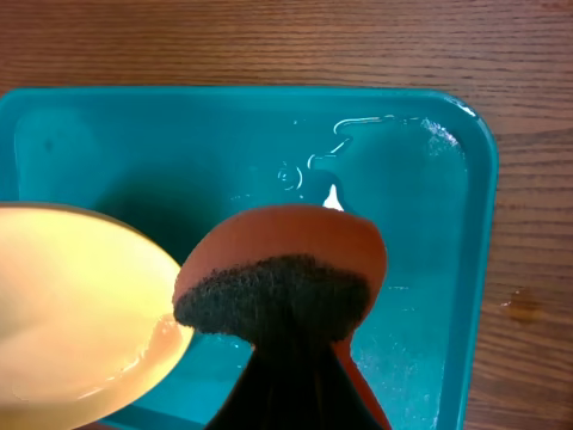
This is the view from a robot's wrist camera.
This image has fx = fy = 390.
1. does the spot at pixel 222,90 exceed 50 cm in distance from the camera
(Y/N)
N
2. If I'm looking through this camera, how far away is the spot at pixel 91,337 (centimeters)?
25.4 cm
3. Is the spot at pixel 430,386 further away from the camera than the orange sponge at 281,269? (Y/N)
Y
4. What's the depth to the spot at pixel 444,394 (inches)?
10.8 in
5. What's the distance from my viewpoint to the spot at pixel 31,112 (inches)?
13.4 in
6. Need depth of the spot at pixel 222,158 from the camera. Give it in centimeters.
29.4 cm
